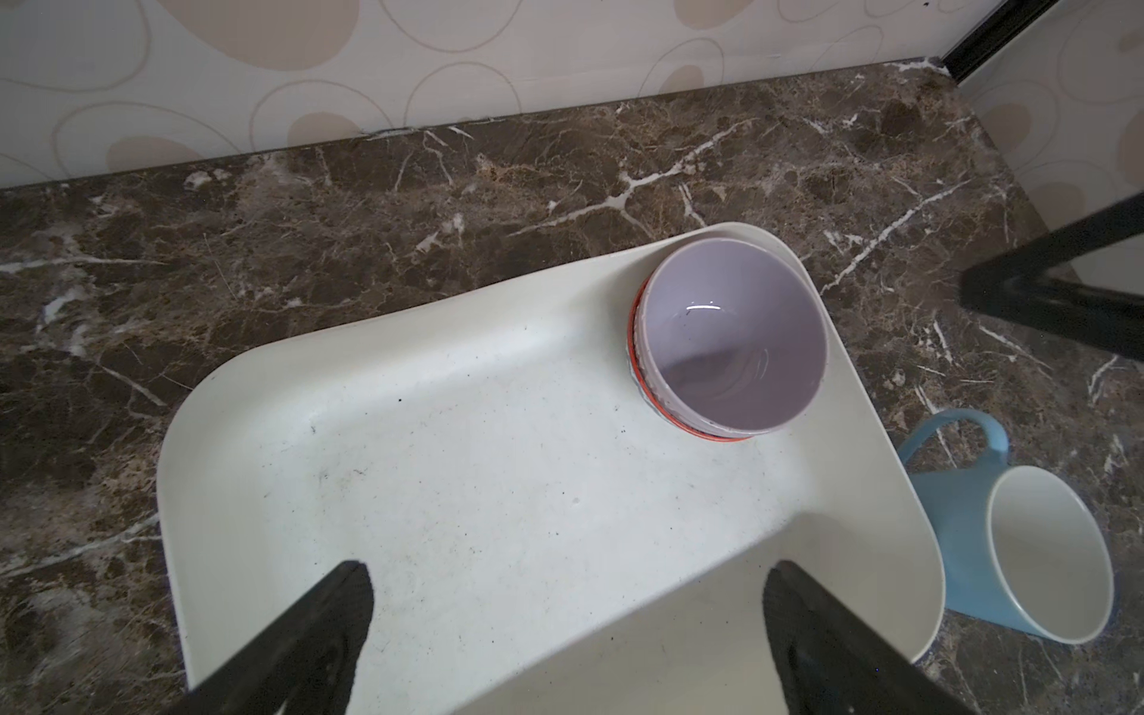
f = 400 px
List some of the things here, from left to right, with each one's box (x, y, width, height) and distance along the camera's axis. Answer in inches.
1. white tray: [157, 223, 787, 490]; 10.2 in
2. purple bowl: [633, 237, 194, 202]; 11.1 in

